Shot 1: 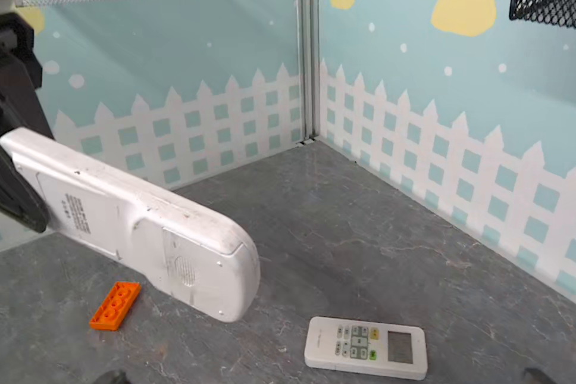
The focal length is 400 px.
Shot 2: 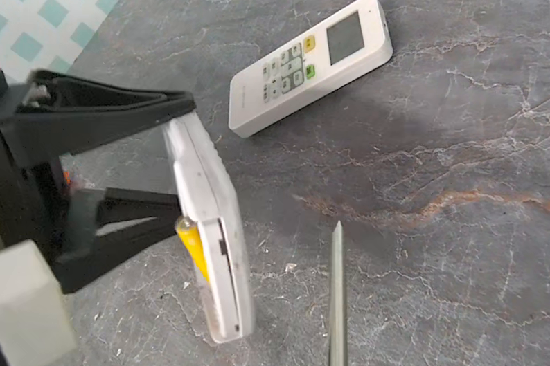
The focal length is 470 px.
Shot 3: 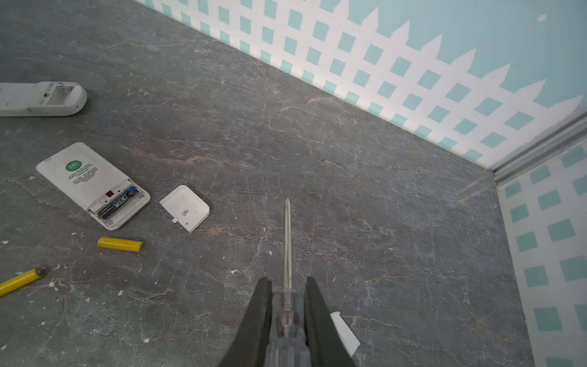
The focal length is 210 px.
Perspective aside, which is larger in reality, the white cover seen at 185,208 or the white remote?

The white remote.

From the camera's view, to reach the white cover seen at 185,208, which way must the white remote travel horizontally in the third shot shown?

Right.

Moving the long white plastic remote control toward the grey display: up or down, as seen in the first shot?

Down.

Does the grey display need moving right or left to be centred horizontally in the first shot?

Left.

